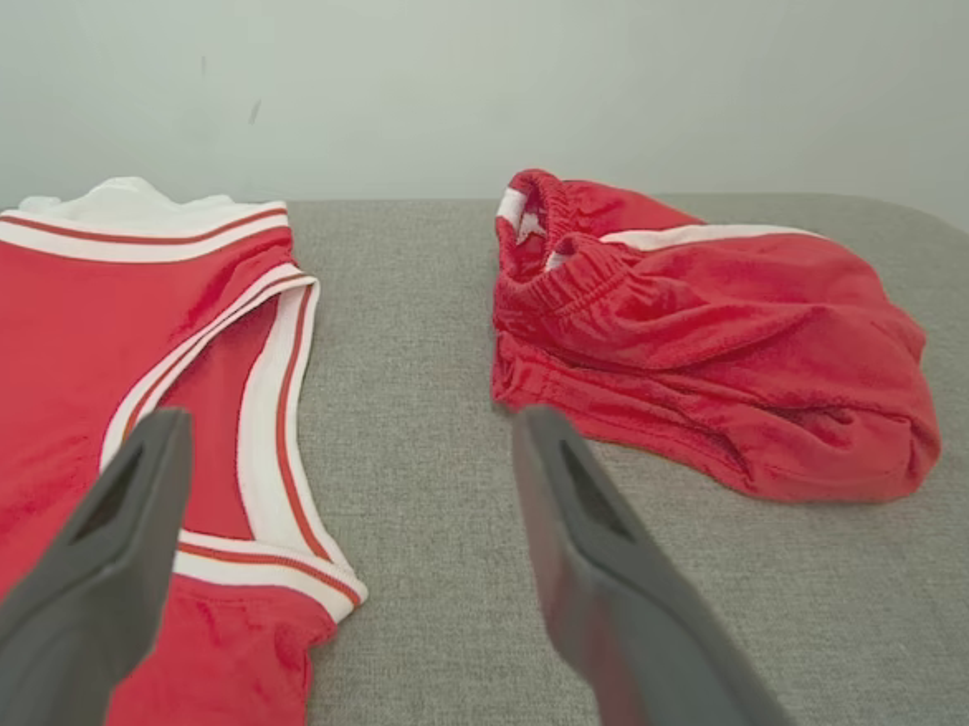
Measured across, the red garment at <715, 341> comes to 6 in.
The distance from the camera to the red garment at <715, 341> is 11 in.
